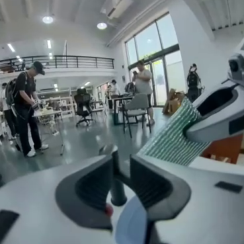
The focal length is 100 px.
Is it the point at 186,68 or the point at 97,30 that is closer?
the point at 186,68

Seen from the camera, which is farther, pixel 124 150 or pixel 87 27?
pixel 87 27

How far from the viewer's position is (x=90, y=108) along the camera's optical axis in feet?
9.81

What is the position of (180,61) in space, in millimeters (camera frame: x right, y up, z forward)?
(2344, 2324, 3168)

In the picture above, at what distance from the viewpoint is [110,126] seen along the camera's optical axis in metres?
2.65

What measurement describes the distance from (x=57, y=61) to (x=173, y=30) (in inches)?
225.22

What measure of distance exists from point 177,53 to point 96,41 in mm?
4821

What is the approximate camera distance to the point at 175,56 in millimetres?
3237

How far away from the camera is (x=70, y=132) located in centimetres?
245.8

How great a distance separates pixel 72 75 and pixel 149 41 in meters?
4.36

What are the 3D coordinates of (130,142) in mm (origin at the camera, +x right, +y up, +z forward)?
(133, -349, 1687)

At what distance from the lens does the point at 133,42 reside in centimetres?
455.2

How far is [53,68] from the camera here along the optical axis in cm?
395.5

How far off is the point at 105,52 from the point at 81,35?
1836 millimetres

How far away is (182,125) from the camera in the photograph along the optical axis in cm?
11.9

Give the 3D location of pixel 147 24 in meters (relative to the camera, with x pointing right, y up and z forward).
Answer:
(1.244, 4.637, 3.372)

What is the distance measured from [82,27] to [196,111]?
7.10 meters

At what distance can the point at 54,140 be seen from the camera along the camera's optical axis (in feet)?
6.40

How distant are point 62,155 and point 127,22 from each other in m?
6.07

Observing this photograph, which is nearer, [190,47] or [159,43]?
[190,47]

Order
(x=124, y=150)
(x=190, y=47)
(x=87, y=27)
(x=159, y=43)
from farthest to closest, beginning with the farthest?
(x=87, y=27) → (x=159, y=43) → (x=190, y=47) → (x=124, y=150)

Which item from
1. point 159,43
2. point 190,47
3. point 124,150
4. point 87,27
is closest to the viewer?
point 124,150

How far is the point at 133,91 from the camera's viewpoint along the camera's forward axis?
90.16 inches
